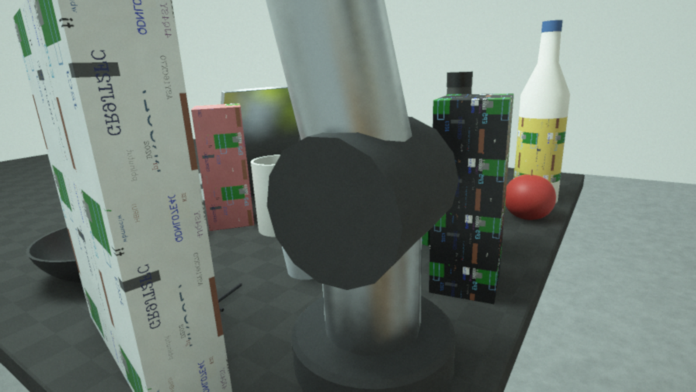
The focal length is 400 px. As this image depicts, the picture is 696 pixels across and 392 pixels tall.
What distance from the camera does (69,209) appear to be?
35.0cm

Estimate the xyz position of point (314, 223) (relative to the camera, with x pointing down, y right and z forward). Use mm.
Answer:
(18, -22, 264)

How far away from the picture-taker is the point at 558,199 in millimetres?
730

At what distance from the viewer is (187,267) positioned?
27.1cm

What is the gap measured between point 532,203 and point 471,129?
0.29 metres

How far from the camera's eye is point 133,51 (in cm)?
22.5

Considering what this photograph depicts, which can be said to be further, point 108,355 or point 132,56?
point 108,355

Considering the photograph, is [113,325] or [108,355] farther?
[108,355]

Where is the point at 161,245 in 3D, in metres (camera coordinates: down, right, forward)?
(0.031, -0.119, 0.256)

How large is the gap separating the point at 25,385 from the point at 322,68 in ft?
1.29

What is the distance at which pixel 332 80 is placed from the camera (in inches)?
9.87

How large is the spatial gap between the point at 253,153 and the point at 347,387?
0.57 m

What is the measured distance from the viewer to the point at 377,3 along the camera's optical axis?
257 millimetres

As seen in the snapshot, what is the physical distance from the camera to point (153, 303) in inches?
10.23

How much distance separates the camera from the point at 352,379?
27.8cm

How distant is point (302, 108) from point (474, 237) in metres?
0.23
